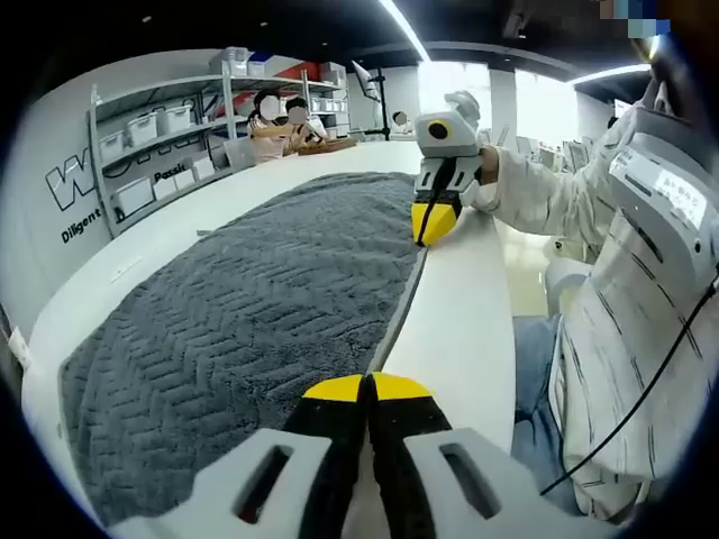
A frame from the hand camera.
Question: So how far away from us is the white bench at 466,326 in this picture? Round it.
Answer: Around 15 cm.

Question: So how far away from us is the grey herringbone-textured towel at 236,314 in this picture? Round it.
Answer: Around 17 cm.

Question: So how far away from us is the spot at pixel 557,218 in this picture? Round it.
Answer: Around 26 cm.

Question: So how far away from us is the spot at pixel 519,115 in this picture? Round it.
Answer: Around 364 cm.

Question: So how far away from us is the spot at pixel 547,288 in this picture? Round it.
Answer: Around 35 cm.

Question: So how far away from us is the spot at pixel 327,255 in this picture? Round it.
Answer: Around 23 cm.

